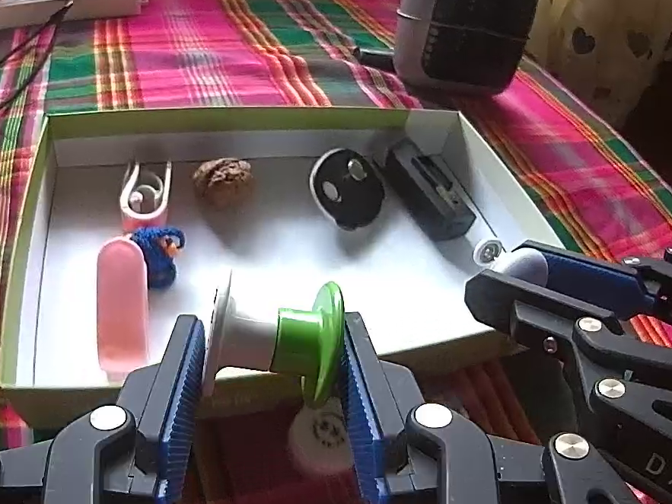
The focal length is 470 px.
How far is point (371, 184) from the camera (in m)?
0.240
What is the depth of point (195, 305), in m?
0.190
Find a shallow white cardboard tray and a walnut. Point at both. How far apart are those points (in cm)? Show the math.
Shallow white cardboard tray: pixel (405, 282), depth ≈ 21.3 cm
Walnut: pixel (223, 183), depth ≈ 21.3 cm
Difference across the image ≈ 9.7 cm
Depth difference = 21.3 - 21.3 = 0.0 cm
Straight-line distance = √(difference across the image² + depth difference²) = √(9.7² + 0.0²) = 9.7 cm
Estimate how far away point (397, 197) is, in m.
0.255
